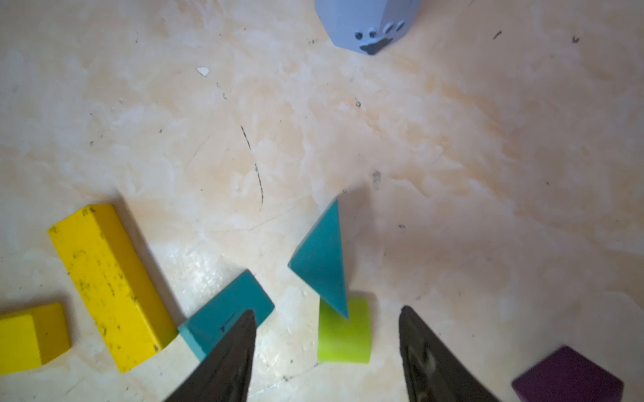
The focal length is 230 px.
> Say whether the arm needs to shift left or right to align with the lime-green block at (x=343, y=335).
right
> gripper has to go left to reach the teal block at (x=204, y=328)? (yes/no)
yes
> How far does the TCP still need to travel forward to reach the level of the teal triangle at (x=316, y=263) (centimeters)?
approx. 2.5 cm
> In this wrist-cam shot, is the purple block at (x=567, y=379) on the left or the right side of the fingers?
right
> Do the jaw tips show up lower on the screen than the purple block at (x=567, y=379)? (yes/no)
no
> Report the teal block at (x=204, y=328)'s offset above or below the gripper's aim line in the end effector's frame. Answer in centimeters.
down 2.3 cm
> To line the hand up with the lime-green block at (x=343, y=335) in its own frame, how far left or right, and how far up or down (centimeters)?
right 1.0 cm; down 3.2 cm
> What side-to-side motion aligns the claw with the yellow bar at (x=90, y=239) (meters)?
left 0.135 m
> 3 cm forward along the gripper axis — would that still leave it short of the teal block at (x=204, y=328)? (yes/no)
no
